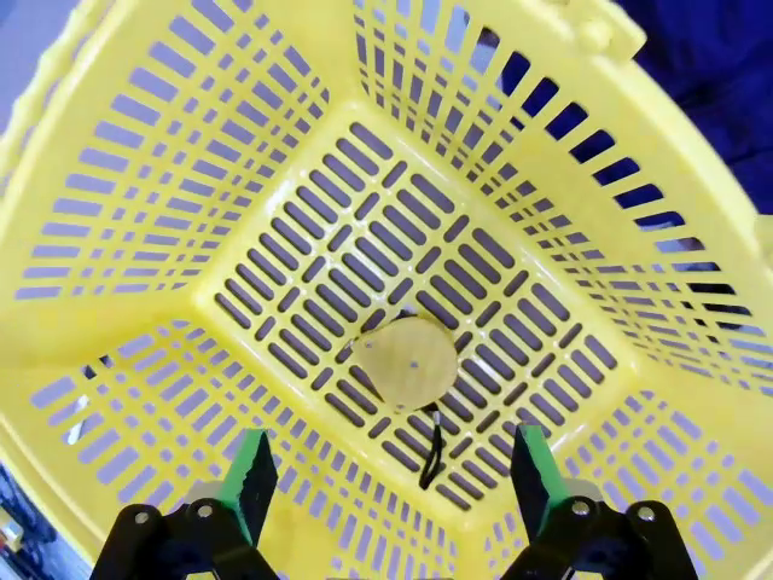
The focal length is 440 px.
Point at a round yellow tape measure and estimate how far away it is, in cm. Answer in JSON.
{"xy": [405, 360], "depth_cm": 27.2}
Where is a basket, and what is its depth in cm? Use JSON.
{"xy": [145, 216], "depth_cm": 19.4}
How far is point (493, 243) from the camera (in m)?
0.279
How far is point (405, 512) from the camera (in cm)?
28.6
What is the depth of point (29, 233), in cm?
13.3
